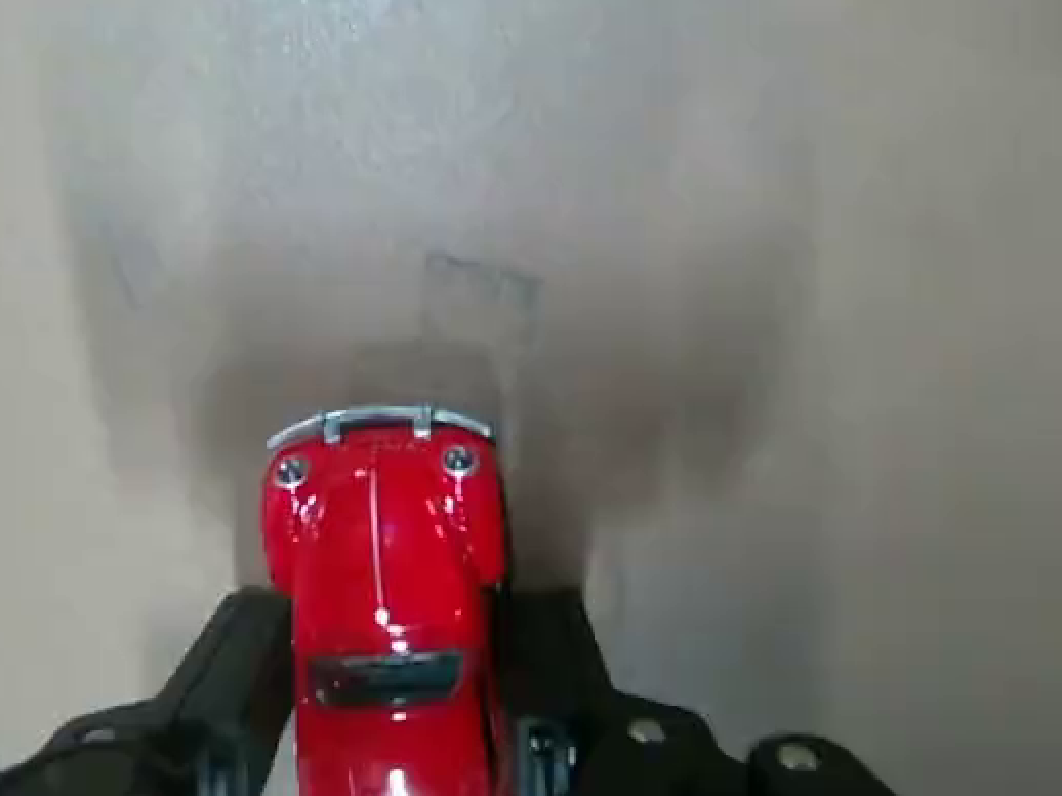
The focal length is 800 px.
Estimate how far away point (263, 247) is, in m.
0.156
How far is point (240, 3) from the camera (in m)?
0.147
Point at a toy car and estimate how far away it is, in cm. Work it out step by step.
Location: (386, 532)
Edge pixels: (294, 642), (489, 631)
Apparent span = √((489 - 294)² + (642 - 631)²) = 195 px
Actual span ≈ 3.2 cm
Depth = focal length × actual span / apparent span = 800 × 3.2 / 195 = 13.1 cm
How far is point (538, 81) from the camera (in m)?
0.149
